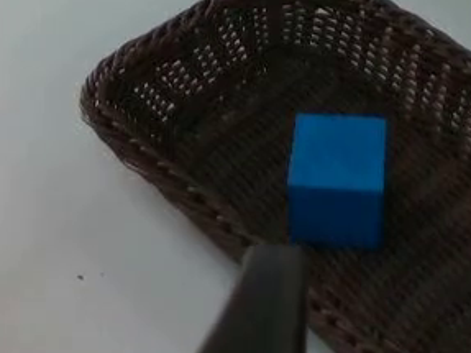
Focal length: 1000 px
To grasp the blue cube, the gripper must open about 4.9 centimeters.
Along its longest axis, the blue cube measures 7.1 centimeters.
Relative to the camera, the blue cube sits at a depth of 51.0 centimeters.
